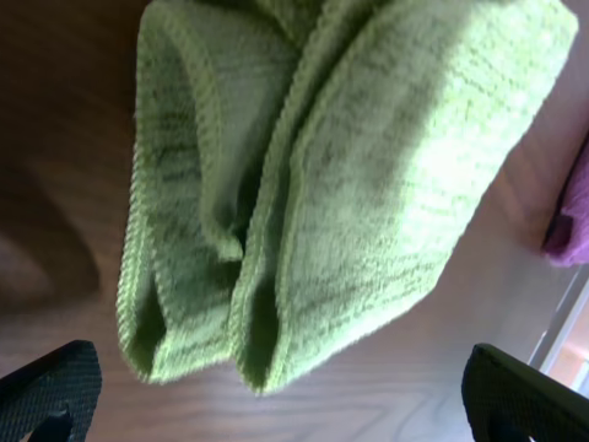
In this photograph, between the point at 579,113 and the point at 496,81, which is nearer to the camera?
the point at 496,81

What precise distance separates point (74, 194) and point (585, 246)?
504 mm

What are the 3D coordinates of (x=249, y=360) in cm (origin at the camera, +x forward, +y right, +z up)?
(10.0, -1.1, -3.5)

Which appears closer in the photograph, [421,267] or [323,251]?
[323,251]

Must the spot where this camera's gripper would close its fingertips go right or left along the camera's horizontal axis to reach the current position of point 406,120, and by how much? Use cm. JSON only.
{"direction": "right", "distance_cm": 3.5}

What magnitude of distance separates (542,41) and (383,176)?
66 mm

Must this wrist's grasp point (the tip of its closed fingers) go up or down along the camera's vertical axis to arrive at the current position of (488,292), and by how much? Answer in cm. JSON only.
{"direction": "down", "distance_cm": 4.1}

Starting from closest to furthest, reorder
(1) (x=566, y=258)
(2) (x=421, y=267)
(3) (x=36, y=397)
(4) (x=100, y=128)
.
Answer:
(3) (x=36, y=397)
(4) (x=100, y=128)
(2) (x=421, y=267)
(1) (x=566, y=258)

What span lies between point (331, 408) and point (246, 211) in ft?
0.675

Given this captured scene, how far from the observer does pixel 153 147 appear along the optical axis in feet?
0.299

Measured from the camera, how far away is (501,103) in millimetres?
133

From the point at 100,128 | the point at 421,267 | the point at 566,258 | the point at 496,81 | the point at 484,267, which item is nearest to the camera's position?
the point at 100,128

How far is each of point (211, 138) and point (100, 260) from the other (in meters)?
0.053

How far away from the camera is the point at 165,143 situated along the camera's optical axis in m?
0.092

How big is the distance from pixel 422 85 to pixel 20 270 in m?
0.110

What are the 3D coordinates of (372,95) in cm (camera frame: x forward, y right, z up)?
(9.4, 1.8, 2.9)

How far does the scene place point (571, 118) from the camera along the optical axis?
37.4cm

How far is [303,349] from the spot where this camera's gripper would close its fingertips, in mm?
12

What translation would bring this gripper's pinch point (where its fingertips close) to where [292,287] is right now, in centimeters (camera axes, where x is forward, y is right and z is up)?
(0.3, 0.5, 1.7)

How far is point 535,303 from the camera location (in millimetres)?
643

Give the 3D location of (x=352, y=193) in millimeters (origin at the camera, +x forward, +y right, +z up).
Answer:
(107, 15, 7)

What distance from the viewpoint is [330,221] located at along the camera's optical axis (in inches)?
4.11

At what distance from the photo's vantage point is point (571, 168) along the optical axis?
0.440 metres

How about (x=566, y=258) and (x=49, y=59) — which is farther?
(x=566, y=258)

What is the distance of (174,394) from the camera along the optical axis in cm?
14.7

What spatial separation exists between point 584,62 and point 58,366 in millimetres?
421

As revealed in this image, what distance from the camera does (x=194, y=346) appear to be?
0.339 ft
